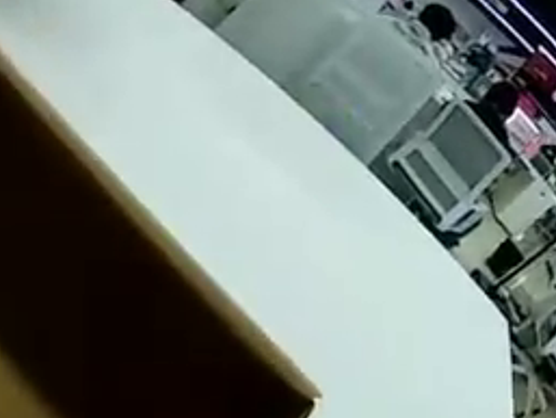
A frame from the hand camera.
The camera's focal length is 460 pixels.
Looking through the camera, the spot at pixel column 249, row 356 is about 111 millimetres away.
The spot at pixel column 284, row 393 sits 110 millimetres from the camera.
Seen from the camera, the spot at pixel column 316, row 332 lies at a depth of 482 millimetres.
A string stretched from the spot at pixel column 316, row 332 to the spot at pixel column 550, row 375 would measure 3216 millimetres.
